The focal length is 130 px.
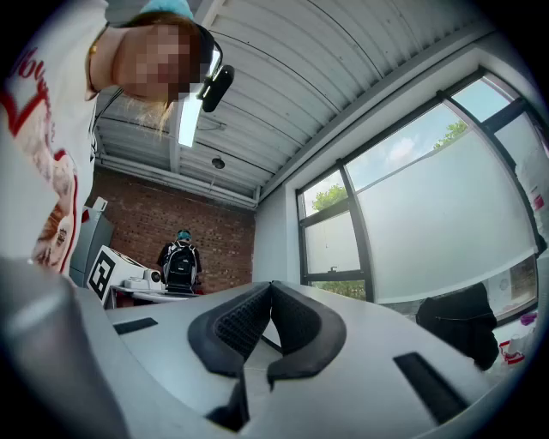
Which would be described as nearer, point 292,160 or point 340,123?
point 340,123

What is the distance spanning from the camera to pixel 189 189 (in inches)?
90.56

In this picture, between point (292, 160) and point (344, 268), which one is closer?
point (344, 268)

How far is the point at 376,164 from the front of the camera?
1.329 meters

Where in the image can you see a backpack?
(180,261)

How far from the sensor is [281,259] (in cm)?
189.4

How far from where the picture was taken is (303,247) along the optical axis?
1.961 metres

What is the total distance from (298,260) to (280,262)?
278 millimetres

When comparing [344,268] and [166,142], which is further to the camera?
[166,142]

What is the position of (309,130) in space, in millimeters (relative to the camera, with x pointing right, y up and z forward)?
(528, 1292, 1697)

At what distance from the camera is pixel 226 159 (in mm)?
2149

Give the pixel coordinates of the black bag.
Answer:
(468, 321)

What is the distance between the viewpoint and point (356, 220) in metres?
1.344

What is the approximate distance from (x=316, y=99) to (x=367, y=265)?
2027 millimetres

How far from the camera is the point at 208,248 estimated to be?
2257 millimetres

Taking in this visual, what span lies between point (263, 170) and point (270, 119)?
1.016 meters

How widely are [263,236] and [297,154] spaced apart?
162.5cm

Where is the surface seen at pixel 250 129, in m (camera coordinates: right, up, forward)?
(-0.349, 1.279, 1.678)

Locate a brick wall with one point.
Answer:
(214, 240)

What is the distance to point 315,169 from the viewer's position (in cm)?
199.0
